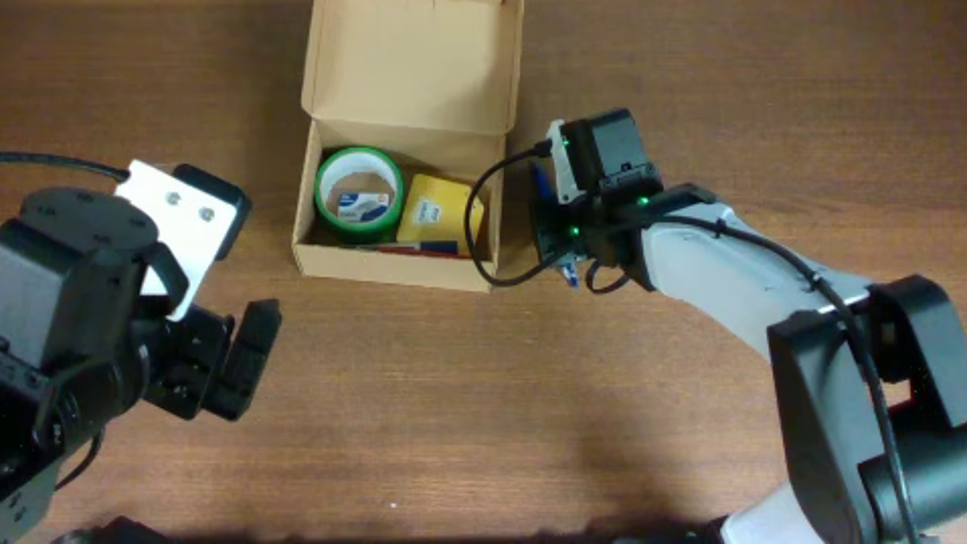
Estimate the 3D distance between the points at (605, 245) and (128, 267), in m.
0.41
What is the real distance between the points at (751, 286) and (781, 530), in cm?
17.6
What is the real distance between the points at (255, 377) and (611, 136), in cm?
35.9
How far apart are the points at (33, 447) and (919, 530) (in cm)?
42.8
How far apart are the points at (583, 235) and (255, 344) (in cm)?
37.1
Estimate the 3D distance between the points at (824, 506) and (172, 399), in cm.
35.2
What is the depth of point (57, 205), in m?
0.40
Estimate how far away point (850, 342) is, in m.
0.50
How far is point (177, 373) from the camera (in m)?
0.50
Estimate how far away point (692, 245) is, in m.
0.61
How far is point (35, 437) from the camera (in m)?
0.38
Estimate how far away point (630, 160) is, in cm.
73.5
